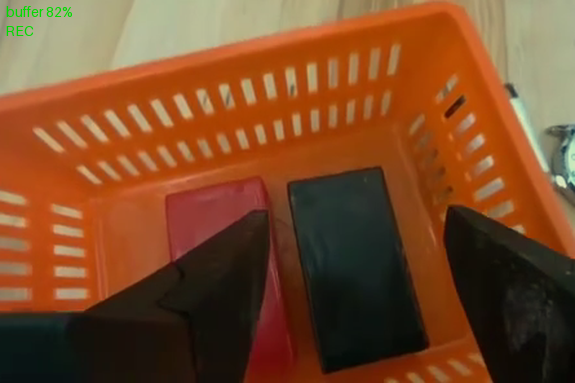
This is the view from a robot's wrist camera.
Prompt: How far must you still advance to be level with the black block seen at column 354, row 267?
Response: 2 cm

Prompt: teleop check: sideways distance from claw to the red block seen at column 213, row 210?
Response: 5 cm to the left

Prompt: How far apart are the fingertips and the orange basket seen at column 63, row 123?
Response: 9 cm

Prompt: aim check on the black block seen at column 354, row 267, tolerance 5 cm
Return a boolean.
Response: true

